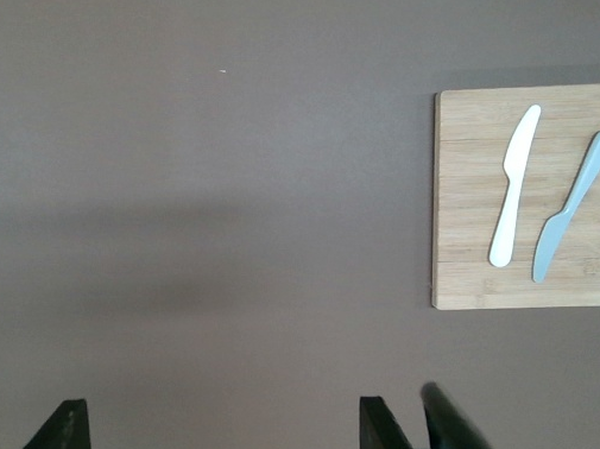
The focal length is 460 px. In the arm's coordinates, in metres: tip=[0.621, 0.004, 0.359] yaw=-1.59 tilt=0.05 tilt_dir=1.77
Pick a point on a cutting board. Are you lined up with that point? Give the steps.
Cutting board: at (477, 121)
Spot straight below the gripper: (255, 249)
Error right in the picture: about 0.239 m
Error up in the picture: about 0.138 m
Picture right, in the arm's axes = (cos(yaw), sin(yaw)) = (cos(-1.59), sin(-1.59)) = (-0.019, -1.000)
Picture up, in the arm's axes = (-sin(yaw), cos(yaw)) = (1.000, -0.019)
Move = error right * picture right + error up * picture up = 0.239 * (-0.019, -1.000) + 0.138 * (1.000, -0.019) = (0.133, -0.242) m
Goal = tip + move = (0.621, 0.004) + (0.133, -0.242) = (0.754, -0.238) m
Distance to move = sqrt(0.133^2 + (-0.242)^2) = 0.276 m
Lined up (within 0.02 m)? 0.276 >= 0.02, so no
